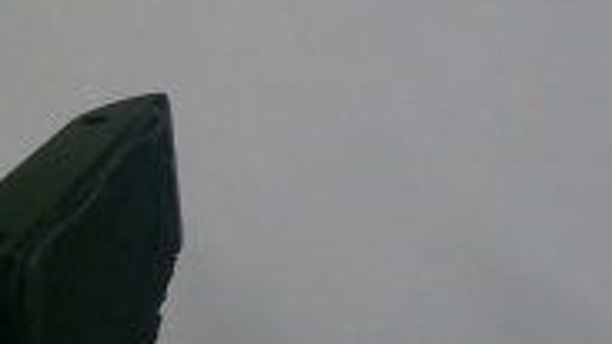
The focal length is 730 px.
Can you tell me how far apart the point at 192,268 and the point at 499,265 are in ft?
0.245

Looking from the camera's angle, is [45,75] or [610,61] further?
[610,61]

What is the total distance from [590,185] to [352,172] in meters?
0.070

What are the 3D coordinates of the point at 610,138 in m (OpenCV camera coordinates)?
(0.096, -0.010, 0.220)

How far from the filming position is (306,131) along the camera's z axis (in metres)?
0.206

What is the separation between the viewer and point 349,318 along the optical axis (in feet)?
0.553

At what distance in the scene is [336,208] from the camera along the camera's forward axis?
0.620ft

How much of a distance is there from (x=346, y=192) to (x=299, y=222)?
0.053 feet

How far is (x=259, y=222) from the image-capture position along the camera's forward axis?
0.184 meters

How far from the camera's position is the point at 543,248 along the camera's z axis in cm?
18.7

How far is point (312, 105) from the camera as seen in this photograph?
21.4cm

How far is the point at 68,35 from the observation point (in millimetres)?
221

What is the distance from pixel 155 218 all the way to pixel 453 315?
0.315 feet

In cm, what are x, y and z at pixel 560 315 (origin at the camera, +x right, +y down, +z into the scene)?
(6.2, 3.5, 17.4)

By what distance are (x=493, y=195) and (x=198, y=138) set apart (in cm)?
8.1

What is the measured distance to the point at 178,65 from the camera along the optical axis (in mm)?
219

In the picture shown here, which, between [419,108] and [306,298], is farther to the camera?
[419,108]

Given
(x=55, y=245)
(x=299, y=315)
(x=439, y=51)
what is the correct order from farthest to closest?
(x=439, y=51)
(x=299, y=315)
(x=55, y=245)

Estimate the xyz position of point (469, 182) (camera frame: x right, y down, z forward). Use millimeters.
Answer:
(46, 3, 200)

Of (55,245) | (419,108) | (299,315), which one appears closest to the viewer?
(55,245)

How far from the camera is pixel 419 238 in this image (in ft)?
0.608

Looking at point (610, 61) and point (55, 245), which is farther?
point (610, 61)

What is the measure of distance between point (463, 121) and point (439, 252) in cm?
5.0
